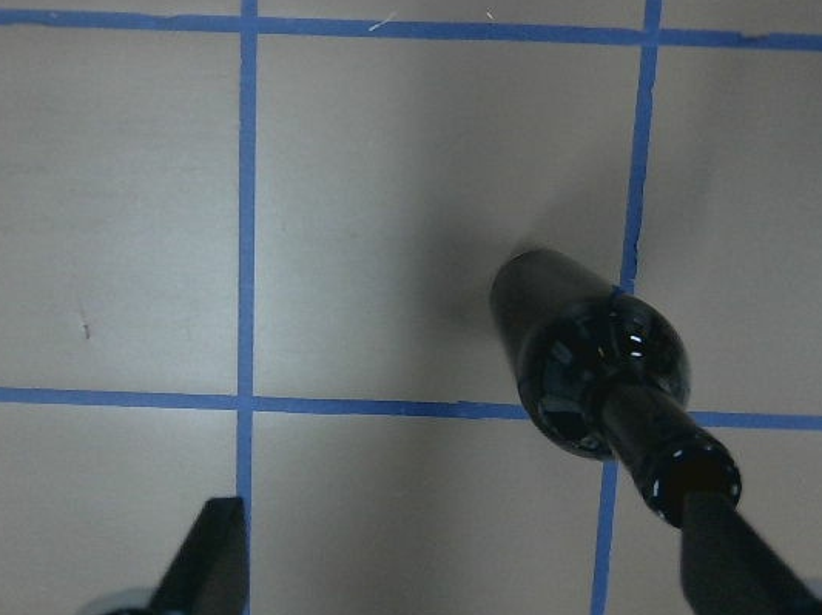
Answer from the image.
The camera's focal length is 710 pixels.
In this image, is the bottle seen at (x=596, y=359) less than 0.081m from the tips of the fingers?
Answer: no
